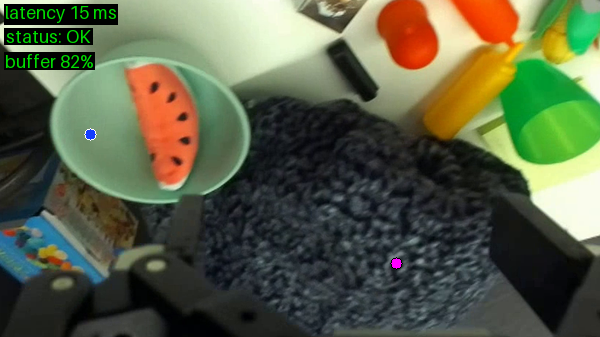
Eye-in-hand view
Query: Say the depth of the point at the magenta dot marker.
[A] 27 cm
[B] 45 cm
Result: [B]
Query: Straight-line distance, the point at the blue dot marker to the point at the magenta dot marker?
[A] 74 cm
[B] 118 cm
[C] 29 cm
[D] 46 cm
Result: [C]
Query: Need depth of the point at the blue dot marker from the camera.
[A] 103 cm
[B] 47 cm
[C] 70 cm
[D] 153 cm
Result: [B]
